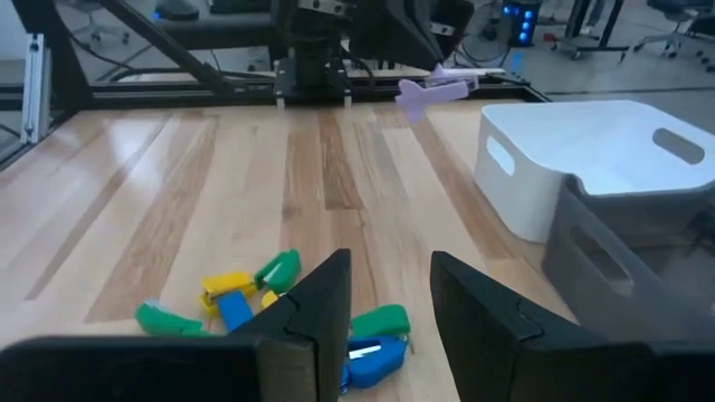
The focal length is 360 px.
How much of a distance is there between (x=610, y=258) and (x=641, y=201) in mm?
106

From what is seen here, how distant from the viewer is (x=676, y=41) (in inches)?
170.46

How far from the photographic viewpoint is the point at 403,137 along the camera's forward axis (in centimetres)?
50.2

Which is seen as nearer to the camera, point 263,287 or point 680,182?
point 263,287

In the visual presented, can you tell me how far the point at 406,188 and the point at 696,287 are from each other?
26.1 centimetres

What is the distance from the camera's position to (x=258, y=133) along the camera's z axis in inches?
19.90

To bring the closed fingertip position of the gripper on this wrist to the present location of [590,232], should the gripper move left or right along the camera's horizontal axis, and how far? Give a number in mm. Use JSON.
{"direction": "right", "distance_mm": 140}

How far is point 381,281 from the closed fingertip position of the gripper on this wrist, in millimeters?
188

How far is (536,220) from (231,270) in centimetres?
26.3

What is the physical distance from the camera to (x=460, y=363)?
0.08 meters

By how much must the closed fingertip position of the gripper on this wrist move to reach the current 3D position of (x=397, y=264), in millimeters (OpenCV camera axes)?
(22, 34, 199)

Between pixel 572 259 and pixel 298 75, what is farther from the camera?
pixel 298 75

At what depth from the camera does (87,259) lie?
30.2 centimetres

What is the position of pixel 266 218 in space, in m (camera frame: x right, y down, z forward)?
(-0.089, 0.016, 0.354)

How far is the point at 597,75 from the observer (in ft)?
11.70

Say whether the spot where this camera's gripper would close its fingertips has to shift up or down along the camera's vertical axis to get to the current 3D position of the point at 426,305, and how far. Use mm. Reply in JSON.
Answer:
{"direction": "down", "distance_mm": 59}

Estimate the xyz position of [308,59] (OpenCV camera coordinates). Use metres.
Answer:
(-0.076, -0.219, 0.558)

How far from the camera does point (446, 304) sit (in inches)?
3.51

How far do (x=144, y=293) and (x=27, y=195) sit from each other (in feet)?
0.71

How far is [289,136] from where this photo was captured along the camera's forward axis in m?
0.50

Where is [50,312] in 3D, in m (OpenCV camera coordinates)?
(-0.222, 0.079, 0.260)

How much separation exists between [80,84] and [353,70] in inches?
17.01

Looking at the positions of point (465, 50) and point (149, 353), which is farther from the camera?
point (465, 50)

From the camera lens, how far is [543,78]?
3457mm

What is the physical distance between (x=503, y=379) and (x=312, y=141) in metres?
0.45

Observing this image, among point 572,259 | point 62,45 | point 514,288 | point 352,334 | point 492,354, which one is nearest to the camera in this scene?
point 492,354

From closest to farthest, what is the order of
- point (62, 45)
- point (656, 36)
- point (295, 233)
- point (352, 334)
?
1. point (352, 334)
2. point (295, 233)
3. point (62, 45)
4. point (656, 36)
